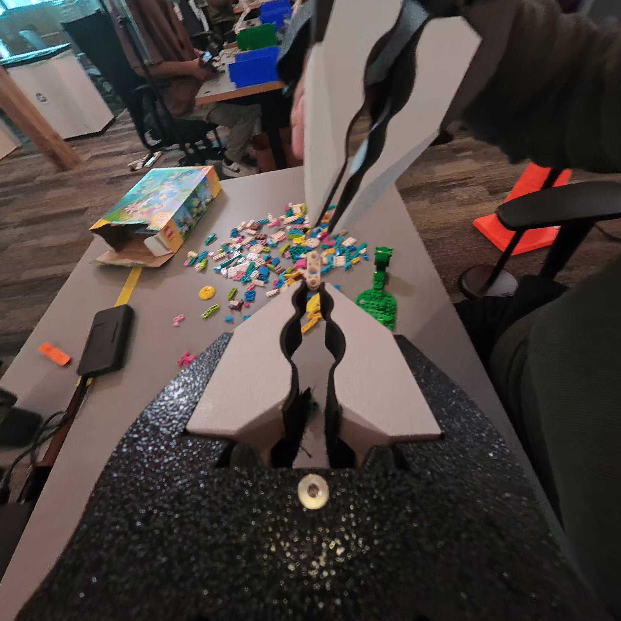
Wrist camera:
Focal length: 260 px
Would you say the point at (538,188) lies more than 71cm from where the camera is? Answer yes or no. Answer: Yes.
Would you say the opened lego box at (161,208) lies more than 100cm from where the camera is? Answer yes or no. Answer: No.
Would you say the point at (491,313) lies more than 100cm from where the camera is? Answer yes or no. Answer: No.
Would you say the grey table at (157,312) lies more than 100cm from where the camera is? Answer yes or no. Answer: No.
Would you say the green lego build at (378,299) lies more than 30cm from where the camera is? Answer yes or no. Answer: Yes.
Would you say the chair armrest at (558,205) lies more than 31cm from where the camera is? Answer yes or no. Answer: Yes.
